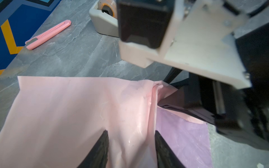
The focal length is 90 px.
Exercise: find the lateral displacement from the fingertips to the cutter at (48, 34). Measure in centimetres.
left by 24.4 centimeters
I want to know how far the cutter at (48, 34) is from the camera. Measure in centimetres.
28.1 centimeters
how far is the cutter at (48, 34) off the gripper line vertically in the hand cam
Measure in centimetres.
up by 8.1 centimeters
